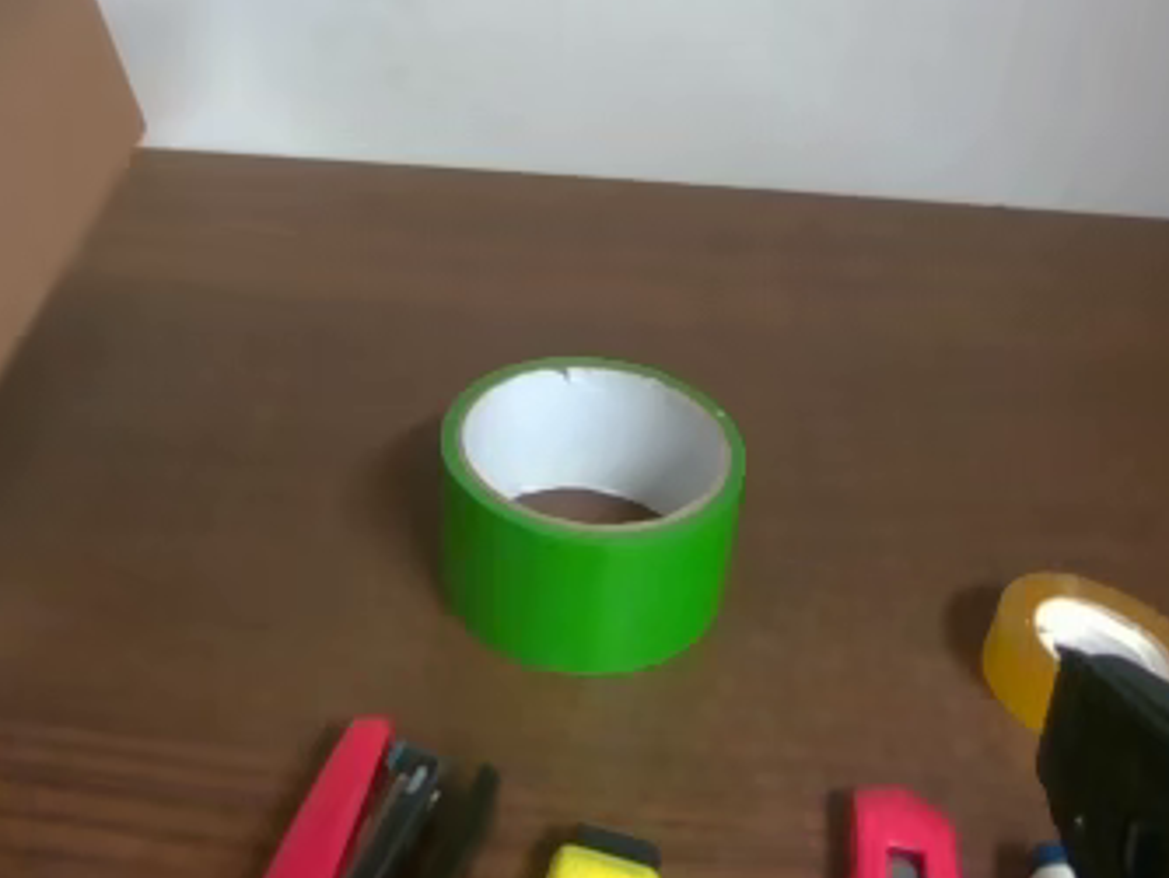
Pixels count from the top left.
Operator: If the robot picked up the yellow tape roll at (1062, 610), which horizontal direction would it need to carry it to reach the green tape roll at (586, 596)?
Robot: Left
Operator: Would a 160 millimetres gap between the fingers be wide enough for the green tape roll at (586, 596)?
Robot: Yep
